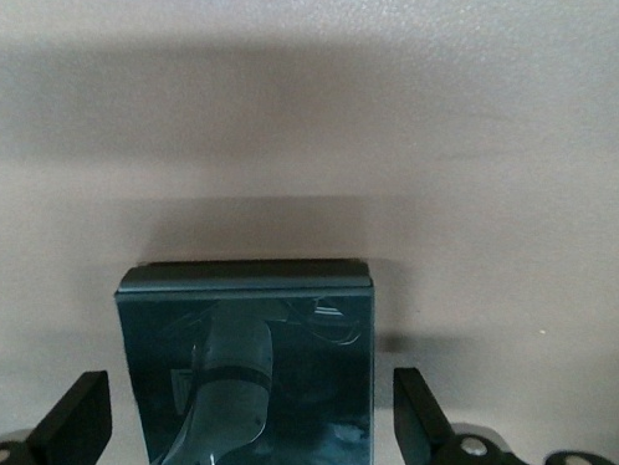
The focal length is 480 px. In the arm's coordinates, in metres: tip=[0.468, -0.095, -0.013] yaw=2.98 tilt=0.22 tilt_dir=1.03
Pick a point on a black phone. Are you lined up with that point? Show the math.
Black phone: at (244, 376)
Spot straight below the gripper: (252, 378)
Offset right in the image ≈ 0.002 m
Offset up in the image ≈ 0.023 m
Image right, in the arm's axes = (cos(yaw), sin(yaw)) = (cos(2.98), sin(2.98)) = (-0.987, 0.161)
Image up, in the arm's axes = (-sin(yaw), cos(yaw)) = (-0.161, -0.987)
Move = offset right · image right + offset up · image up = 0.002 · (-0.987, 0.161) + 0.023 · (-0.161, -0.987) = (-0.006, -0.022) m
Goal = tip + move = (0.468, -0.095) + (-0.006, -0.022) = (0.462, -0.117) m
Length of the move = √((-0.006)² + (-0.022)²) = 0.023 m
Lined up (within 0.02 m)? 0.023 ≥ 0.02, so no
